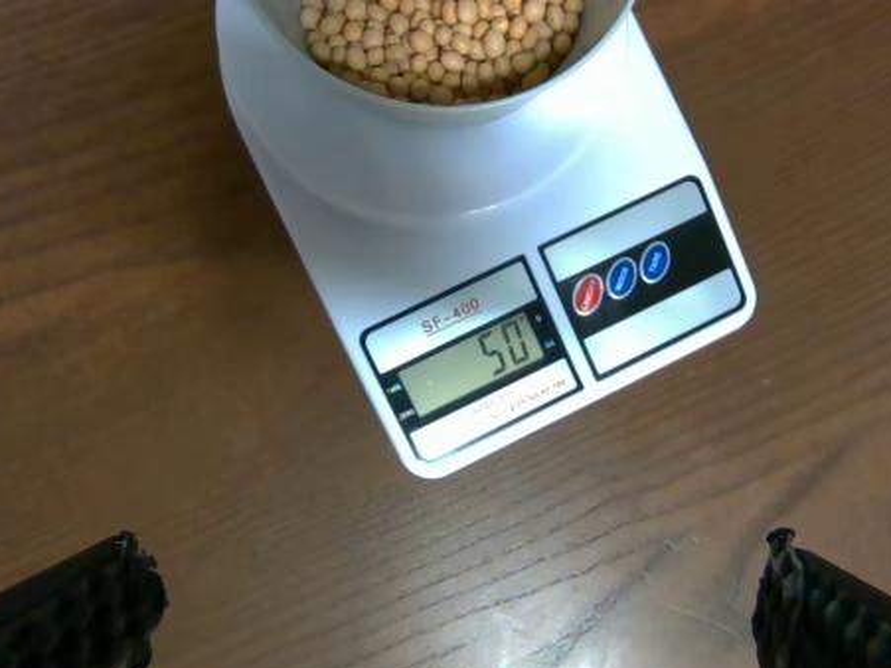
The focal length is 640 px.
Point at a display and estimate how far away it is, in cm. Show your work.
Location: (500, 348)
Endpoints: (409, 394), (533, 334)
Size in pixels = √((533 - 409)² + (394 - 334)²) = 138 px
Physical size ≈ 5.1 cm
Distance = focal length × physical size / size in pixels = 640 × 5.1 / 138 = 23.7 cm
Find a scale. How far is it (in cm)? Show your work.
Location: (518, 246)
Endpoints: (301, 253), (662, 79)
Size in pixels = √((662 - 301)² + (253 - 79)²) = 401 px
Physical size ≈ 15.0 cm
Distance = focal length × physical size / size in pixels = 640 × 15.0 / 401 = 23.9 cm
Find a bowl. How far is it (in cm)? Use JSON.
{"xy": [447, 117], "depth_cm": 18.7}
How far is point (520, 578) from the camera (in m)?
0.255
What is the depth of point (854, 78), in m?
0.271
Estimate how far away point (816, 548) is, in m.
0.264
